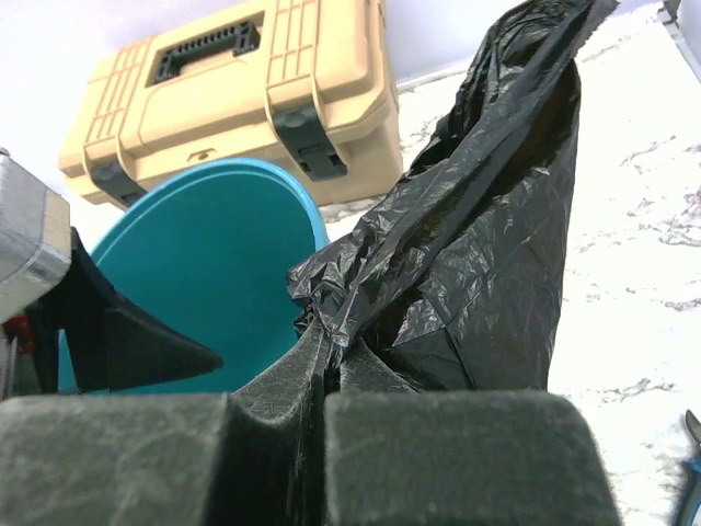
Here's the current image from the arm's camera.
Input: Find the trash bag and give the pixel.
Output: (482, 241)
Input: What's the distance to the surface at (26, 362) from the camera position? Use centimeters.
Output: Approximately 16.5 cm.
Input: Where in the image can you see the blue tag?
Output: This image doesn't seem to have a blue tag in it.
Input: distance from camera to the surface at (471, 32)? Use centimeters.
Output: The surface at (471, 32) sits about 64.2 cm away.
